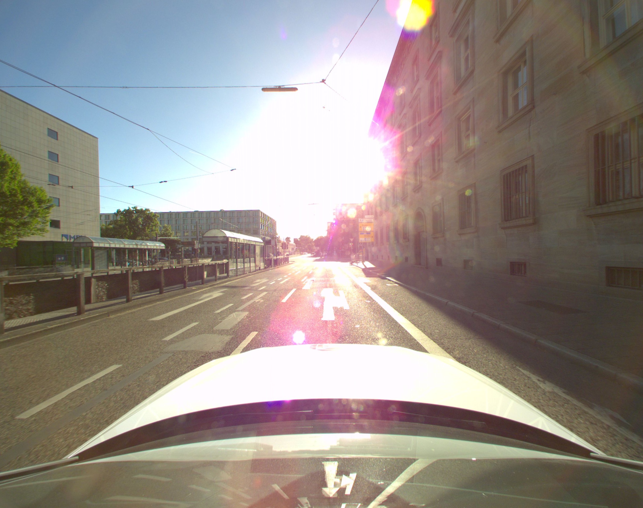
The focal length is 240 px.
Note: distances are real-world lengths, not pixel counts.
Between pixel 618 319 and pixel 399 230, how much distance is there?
68.0 feet

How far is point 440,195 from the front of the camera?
15765 millimetres

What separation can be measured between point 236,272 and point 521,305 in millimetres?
17766

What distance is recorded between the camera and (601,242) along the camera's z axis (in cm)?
657

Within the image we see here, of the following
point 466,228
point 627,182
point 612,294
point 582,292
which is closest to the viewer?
point 627,182

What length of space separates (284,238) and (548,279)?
38.3 m

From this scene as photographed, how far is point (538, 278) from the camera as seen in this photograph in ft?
28.0

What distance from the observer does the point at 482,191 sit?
11.5 metres

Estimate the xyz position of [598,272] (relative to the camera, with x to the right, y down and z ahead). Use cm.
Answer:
(755, 54, 667)

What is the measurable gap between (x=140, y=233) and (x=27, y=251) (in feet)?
127

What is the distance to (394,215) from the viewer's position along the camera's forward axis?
2639cm

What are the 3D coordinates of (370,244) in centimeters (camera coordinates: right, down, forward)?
(774, -136, 4142)

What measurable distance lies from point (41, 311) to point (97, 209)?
169ft

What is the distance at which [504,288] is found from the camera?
8.15m

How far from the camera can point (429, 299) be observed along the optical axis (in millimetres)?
7950

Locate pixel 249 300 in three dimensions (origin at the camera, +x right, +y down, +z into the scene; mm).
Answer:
(-2509, 1541, 7876)

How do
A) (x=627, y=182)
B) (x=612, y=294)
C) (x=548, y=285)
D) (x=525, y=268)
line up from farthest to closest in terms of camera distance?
(x=525, y=268) > (x=548, y=285) > (x=612, y=294) > (x=627, y=182)

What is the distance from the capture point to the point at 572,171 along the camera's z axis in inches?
287

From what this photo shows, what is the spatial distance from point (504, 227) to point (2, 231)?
126 feet

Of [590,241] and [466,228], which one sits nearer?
[590,241]

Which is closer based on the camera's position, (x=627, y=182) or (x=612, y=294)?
(x=627, y=182)

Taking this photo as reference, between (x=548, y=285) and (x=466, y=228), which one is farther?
(x=466, y=228)

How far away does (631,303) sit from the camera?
554cm
